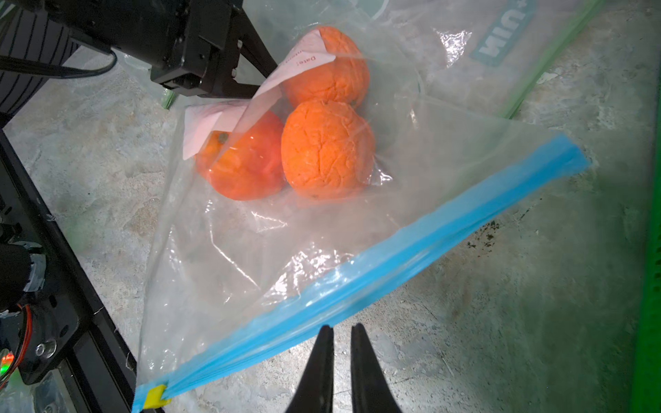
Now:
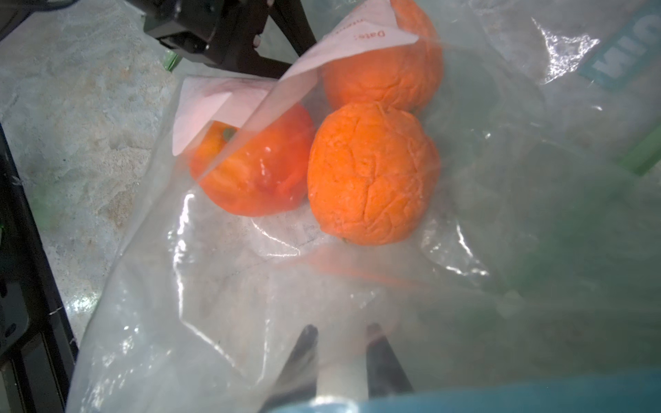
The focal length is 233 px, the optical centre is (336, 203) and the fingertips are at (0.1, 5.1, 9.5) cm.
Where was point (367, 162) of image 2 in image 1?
[315, 135]
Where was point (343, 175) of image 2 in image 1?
[302, 147]
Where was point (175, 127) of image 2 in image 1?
[184, 142]
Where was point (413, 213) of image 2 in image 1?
[353, 165]
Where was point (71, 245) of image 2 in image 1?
[104, 258]
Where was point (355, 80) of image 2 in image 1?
[305, 88]
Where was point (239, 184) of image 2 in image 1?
[235, 169]
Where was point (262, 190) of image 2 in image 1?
[252, 173]
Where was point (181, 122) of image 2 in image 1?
[188, 138]
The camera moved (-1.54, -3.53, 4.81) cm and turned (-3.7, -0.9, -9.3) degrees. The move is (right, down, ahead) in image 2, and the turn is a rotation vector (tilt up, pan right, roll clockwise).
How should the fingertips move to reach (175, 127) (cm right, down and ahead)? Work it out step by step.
Same point in image 1: (184, 142)
Lens distortion: small
With the camera's turn undone = (184, 142) rotated by (3.7, 0.9, 9.3) degrees = (199, 102)
Parallax in y = 102 - 127 = -25 px
Pixels from centre = 102 - 203 = -101 px
Depth = (focal length * move down - pixels from centre * move ahead) / parallax = (233 * (-3.53) - (-101) * 4.81) / (-25) = (-822.49 - (-485.81)) / (-25) = -336.68 / (-25) = 13.5 cm
Right of the camera ≈ -9.4 cm
Down from the camera ≈ -4.1 cm
Offset = (right, down, depth) - fingertips = (-9.4, -4.1, 13.5) - (0.1, 5.1, 9.5) = (-9.5, -9.2, 4.0) cm
Is that point where the fingertips would close? no
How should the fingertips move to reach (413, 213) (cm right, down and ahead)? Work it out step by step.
Same point in image 1: (353, 165)
Lens distortion: small
With the camera's turn undone = (353, 165) rotated by (3.7, 0.9, 9.3) degrees = (364, 153)
Parallax in y = 153 - 213 = -60 px
Pixels from centre = 153 - 203 = -50 px
Depth = (focal length * move down - pixels from centre * move ahead) / parallax = (233 * (-3.53) - (-50) * 4.81) / (-60) = (-822.49 - (-240.5)) / (-60) = -581.99 / (-60) = 9.7 cm
Right of the camera = (x - centre x) * depth / focal length = (413 - 336) * 9.7 / 233 = 3.2 cm
Down from the camera = (y - centre y) * depth / focal length = (213 - 203) * 9.7 / 233 = 0.4 cm
Offset = (right, down, depth) - fingertips = (3.2, 0.4, 9.7) - (0.1, 5.1, 9.5) = (3.1, -4.7, 0.2) cm
Is that point where the fingertips would close? no
